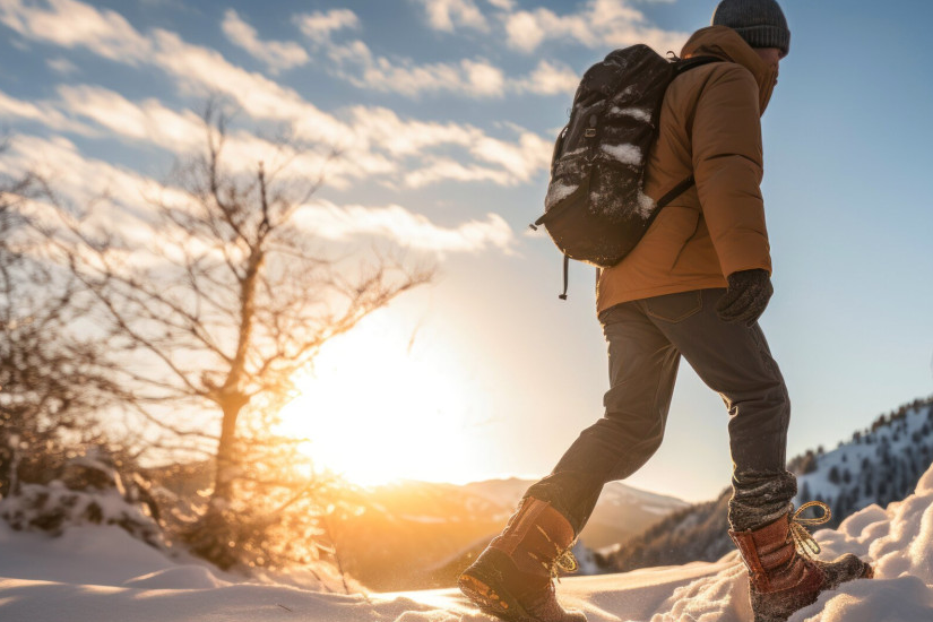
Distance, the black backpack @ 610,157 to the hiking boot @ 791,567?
around 927 mm
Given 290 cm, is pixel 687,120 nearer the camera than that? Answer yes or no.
yes
